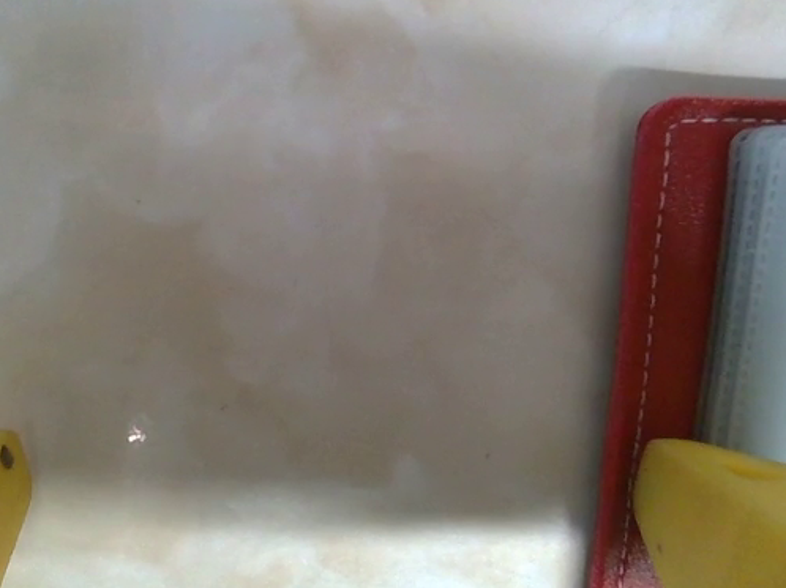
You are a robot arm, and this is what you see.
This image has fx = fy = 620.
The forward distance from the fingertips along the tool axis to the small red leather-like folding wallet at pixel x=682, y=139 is 1.7 centimetres.
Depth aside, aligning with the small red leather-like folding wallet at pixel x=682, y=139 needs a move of 5.0 centimetres to the right and 4.6 centimetres up.
